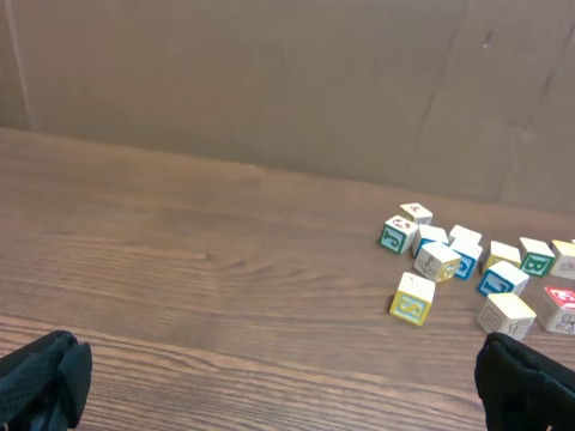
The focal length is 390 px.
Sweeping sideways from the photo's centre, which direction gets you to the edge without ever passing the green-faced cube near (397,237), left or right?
left

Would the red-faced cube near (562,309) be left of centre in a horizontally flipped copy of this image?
yes

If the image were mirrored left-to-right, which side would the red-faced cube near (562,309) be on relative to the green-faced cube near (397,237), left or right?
left

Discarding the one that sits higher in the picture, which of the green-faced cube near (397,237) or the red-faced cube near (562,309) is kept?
the red-faced cube

